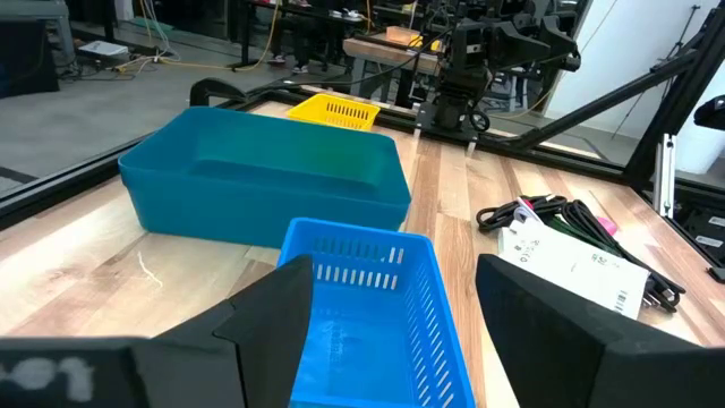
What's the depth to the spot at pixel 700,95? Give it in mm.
approximately 600 mm
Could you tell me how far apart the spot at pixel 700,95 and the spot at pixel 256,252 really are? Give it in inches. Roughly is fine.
approximately 29 in
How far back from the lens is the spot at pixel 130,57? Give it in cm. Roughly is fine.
approximately 400 cm
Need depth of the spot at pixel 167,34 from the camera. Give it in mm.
approximately 5236 mm
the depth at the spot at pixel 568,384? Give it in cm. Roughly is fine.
approximately 7 cm
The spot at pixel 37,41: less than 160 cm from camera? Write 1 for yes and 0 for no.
0
